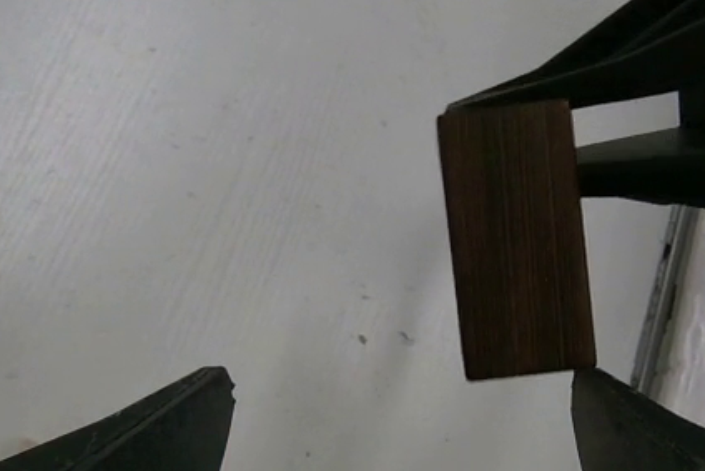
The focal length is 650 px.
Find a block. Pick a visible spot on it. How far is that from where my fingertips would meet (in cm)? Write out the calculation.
Where the fingertips would meet: pixel (396, 381), depth: about 14.9 cm
Block: pixel (517, 233), depth: about 14.6 cm
Ahead = object depth - fingertip depth = 14.6 - 14.9 = -0.3 cm
Right of the fingertips: about 2.7 cm
Down from the fingertips: about -3.3 cm
Straight-line distance = sqrt(ahead^2 + right^2 + down^2) = sqrt((-0.3)^2 + 2.7^2 + (-3.3)^2) = 4.3 cm
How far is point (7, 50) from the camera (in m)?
0.300
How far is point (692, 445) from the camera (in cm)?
9.5
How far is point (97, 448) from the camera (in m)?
0.096
